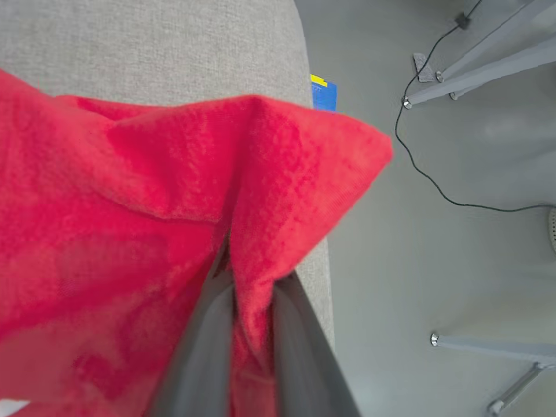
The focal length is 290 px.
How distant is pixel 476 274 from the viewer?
3.645 ft

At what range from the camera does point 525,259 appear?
126.8 centimetres

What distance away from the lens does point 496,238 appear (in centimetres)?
123.0

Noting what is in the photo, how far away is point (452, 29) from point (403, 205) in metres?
0.914

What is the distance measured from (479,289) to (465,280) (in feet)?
0.290

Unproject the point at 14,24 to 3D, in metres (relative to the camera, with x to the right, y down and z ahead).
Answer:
(-0.143, -0.102, 0.132)

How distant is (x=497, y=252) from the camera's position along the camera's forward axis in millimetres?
1198

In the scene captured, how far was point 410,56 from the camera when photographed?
1.229 metres

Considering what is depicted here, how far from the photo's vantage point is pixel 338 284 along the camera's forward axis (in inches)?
31.10

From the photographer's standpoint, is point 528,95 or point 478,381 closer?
point 478,381

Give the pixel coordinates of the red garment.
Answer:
(44, 231)

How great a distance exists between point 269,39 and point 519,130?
1.609 metres

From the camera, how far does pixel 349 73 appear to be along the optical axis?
3.338 feet

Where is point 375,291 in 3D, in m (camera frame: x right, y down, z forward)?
(0.276, 0.241, 0.869)

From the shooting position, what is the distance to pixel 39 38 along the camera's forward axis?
5.43 inches

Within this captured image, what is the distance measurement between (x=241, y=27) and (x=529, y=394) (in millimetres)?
1523

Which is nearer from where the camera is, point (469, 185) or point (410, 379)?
point (410, 379)

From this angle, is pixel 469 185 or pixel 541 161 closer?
pixel 469 185
